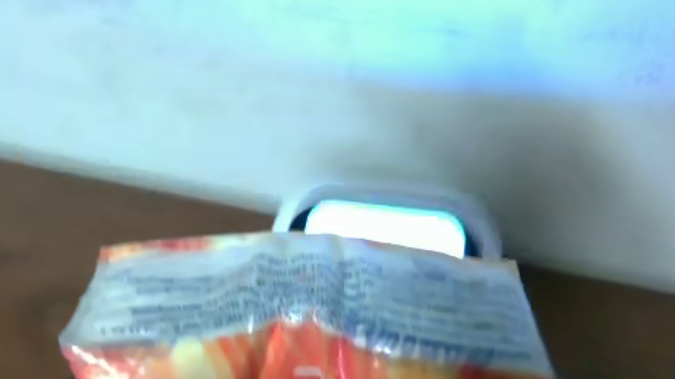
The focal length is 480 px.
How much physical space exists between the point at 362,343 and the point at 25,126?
0.315 meters

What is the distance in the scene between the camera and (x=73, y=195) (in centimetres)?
30.7

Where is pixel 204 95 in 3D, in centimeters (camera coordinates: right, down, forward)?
(-6.6, -4.6, 22.9)

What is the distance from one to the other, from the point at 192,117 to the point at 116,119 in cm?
5.3

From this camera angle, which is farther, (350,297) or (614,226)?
(614,226)

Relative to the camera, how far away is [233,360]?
0.058 meters

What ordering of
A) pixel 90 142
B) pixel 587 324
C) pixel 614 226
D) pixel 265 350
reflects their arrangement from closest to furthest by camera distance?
pixel 265 350
pixel 614 226
pixel 587 324
pixel 90 142

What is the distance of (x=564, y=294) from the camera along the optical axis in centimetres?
26.0

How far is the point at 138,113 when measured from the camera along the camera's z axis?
250 millimetres

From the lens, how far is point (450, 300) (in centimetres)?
6.7

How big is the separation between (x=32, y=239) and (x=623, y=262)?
1.107 feet

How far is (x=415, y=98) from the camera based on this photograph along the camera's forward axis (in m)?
0.201

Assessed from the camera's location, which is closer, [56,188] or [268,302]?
[268,302]

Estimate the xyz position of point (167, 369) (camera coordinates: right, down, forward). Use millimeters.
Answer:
(-21, 23, 57)

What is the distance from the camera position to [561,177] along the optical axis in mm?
214

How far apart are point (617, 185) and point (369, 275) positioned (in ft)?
0.590

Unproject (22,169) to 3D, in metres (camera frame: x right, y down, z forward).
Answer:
(-0.228, -0.015, 0.322)

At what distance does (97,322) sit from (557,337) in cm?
23.9

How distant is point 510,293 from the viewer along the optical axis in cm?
7.0

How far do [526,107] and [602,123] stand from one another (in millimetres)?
28

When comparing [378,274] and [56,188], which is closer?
[378,274]

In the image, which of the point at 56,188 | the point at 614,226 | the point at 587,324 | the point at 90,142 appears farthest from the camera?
the point at 56,188

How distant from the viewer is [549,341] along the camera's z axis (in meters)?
0.244
